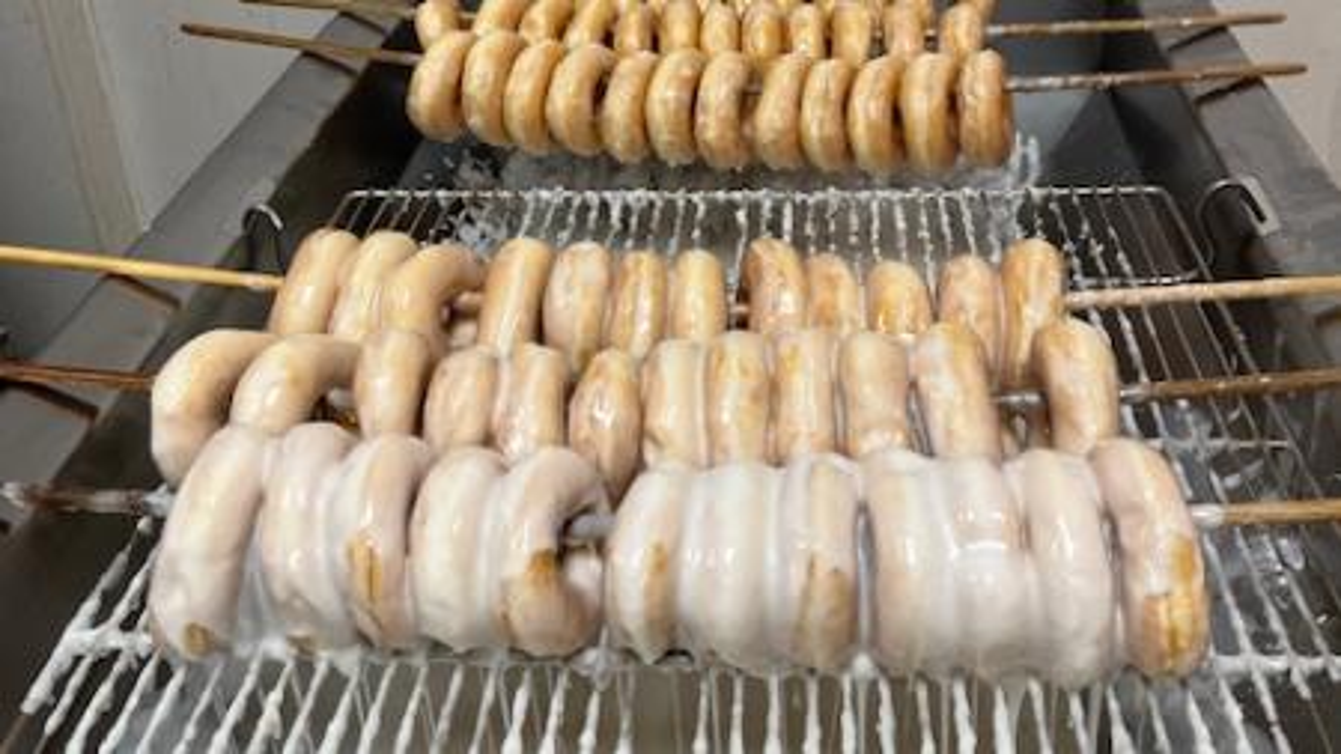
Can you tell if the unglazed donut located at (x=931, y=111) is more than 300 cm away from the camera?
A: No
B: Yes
A
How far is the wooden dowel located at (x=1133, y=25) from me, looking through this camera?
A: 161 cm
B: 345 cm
A
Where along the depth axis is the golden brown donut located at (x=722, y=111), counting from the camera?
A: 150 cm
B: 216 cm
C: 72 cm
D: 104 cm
A
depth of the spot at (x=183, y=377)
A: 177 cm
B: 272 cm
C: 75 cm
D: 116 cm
D
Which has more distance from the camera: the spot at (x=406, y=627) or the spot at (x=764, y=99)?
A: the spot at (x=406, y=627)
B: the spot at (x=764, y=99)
B
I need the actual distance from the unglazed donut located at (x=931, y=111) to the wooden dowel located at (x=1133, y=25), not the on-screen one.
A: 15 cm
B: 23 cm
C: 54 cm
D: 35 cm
B
